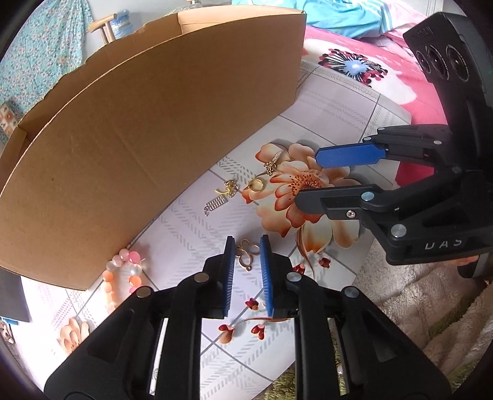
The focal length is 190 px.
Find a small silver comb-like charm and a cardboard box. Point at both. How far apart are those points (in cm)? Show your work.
Small silver comb-like charm: at (219, 200), depth ≈ 14.4 cm
Cardboard box: at (129, 128), depth ≈ 7.4 cm
Difference across the image ≈ 5.1 cm
Depth difference = 14.4 - 7.4 = 7.0 cm
Distance = √(difference across the image² + depth difference²) = √(5.1² + 7.0²) = 8.7 cm
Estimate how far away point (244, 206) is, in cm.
14.2
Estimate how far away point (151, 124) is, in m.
0.084
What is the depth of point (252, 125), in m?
0.163
